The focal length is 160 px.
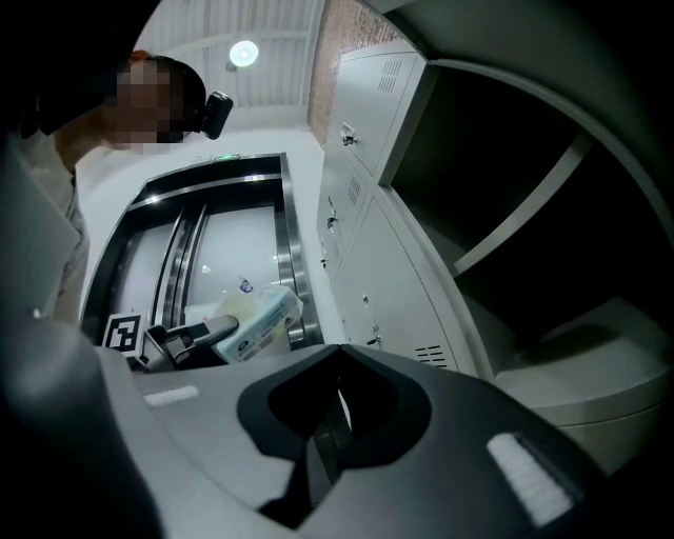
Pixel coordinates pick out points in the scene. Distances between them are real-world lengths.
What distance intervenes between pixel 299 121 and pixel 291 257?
338.3 cm

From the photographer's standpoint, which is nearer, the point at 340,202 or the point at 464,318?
the point at 464,318

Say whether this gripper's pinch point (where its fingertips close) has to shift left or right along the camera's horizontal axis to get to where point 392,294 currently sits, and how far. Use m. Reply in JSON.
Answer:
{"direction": "right", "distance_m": 0.115}

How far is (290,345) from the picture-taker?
2.757 feet

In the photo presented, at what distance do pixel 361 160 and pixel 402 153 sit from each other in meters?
0.133

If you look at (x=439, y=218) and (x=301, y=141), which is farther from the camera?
(x=301, y=141)

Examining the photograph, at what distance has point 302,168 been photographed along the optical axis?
1.480m

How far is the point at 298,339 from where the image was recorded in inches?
33.60

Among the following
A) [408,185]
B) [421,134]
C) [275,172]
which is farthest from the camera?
[275,172]

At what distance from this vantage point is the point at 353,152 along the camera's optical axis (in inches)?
14.79

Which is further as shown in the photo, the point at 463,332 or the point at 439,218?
the point at 439,218

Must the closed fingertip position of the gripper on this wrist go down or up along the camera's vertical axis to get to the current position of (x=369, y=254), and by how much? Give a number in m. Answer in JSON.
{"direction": "up", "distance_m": 0.086}

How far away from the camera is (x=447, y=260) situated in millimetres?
273

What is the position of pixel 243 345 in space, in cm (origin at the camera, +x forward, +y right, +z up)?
(19.1, -13.5, -11.0)

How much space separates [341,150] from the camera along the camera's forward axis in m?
0.442

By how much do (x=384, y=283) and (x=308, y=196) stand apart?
3.757 feet

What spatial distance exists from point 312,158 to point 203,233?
1416 millimetres

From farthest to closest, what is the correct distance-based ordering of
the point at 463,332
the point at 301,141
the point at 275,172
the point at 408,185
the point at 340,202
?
the point at 301,141 > the point at 275,172 > the point at 340,202 > the point at 408,185 > the point at 463,332

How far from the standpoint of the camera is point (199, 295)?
87.4 centimetres

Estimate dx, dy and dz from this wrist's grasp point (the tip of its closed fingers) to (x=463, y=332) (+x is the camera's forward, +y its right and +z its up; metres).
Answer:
(0.063, 0.170, -0.032)

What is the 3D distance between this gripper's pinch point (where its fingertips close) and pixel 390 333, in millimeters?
281

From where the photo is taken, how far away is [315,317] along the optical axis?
2.428 ft

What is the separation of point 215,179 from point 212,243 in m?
1.029

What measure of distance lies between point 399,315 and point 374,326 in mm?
129

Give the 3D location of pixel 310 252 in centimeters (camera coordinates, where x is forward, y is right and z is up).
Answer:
(94.8, -17.8, 9.3)

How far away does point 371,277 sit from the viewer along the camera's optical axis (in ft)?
1.292

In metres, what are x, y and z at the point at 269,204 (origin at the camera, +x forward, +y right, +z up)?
(1.387, -0.672, 0.599)
